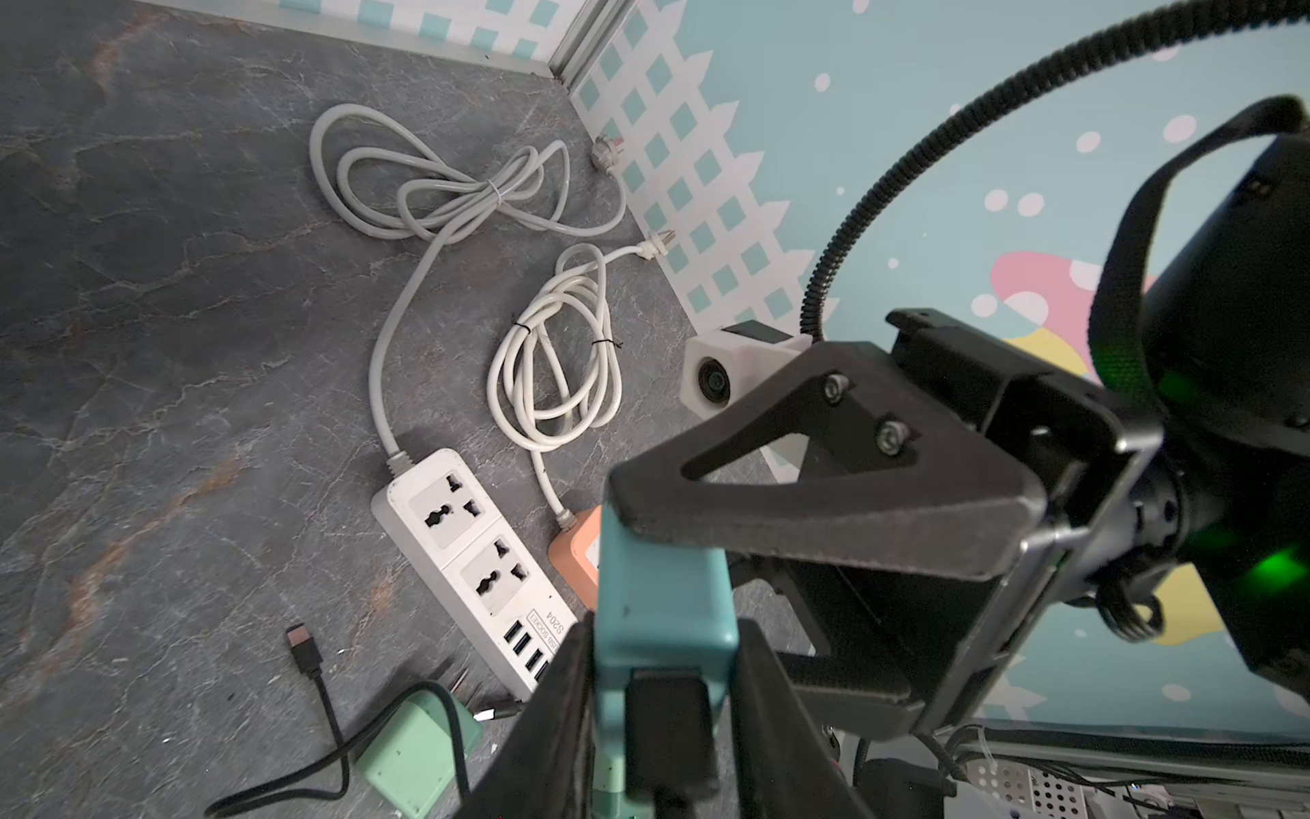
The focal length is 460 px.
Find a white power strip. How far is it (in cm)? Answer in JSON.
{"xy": [439, 516], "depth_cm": 27.7}
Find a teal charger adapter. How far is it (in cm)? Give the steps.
Pixel: (406, 763)
Edge pixels: (383, 727), (450, 780)
Apparent size = sqrt((450 - 383)^2 + (780 - 727)^2) = 85 px
Physical size: about 4.3 cm
Distance from the camera = focal length * physical size / apparent size = 460 * 4.3 / 85 = 23.3 cm
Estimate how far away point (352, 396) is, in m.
0.290
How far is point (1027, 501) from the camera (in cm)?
8.8
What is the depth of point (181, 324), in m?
0.245
